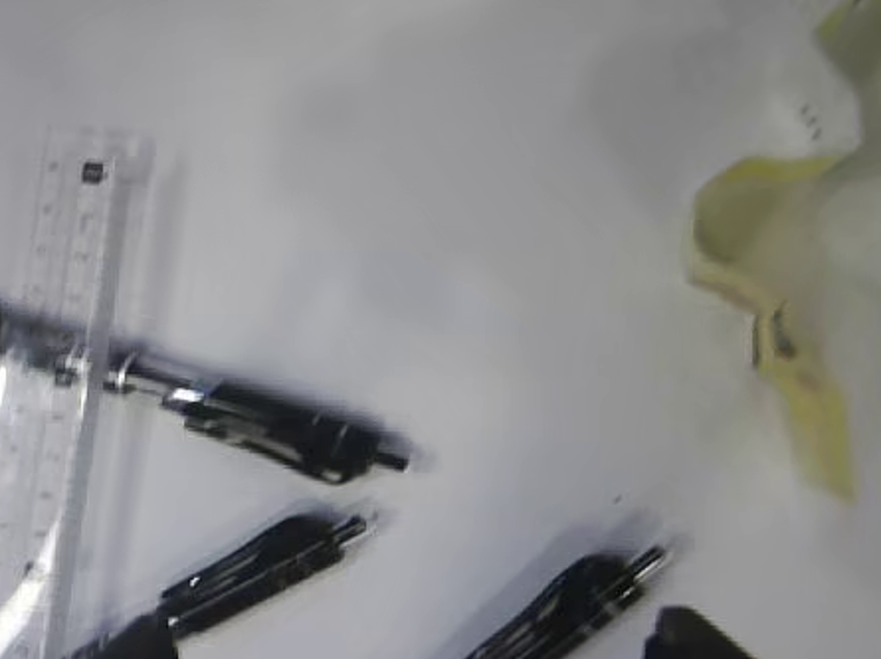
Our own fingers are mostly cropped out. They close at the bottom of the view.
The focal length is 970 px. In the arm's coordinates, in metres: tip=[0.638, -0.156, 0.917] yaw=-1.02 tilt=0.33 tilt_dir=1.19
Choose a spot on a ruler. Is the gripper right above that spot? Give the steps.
Ruler: pixel (10, 632)
Spot straight below the gripper: (493, 455)
Gap right in the image ~ -0.131 m
Gap up in the image ~ -0.053 m
Image right, in the arm's axes = (cos(yaw), sin(yaw)) = (cos(-1.02), sin(-1.02)) = (0.523, -0.852)
Image up, in the arm's axes = (-sin(yaw), cos(yaw)) = (0.852, 0.523)
Move = gap right * image right + gap up * image up = -0.131 * (0.523, -0.852) + (-0.053) * (0.852, 0.523) = (-0.114, 0.084) m
New position = tip + move = (0.638, -0.156) + (-0.114, 0.084) = (0.524, -0.072) m
Length of the move = sqrt((-0.114)**2 + 0.084**2) = 0.142 m
Lined up (within 0.02 m)? 0.142 >= 0.02, so no
